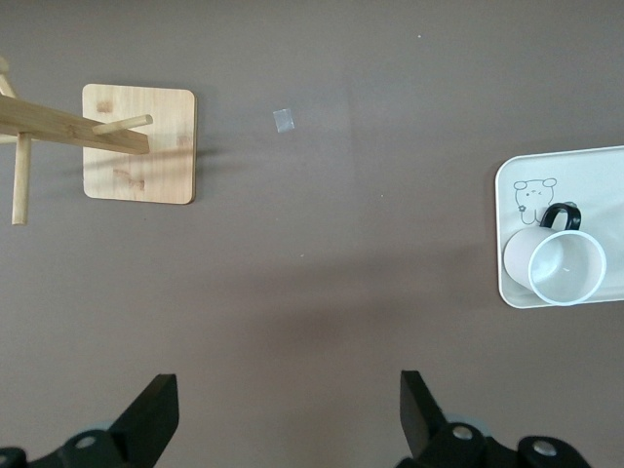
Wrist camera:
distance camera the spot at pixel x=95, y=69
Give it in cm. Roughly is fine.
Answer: about 53 centimetres
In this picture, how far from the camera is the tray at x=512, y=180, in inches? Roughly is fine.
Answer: about 21 inches
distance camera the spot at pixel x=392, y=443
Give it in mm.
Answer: about 590 millimetres
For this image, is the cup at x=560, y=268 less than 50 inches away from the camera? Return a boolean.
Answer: true
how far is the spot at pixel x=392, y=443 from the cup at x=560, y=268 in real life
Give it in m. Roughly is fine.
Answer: about 0.37 metres
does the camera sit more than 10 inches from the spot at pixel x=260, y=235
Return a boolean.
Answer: true
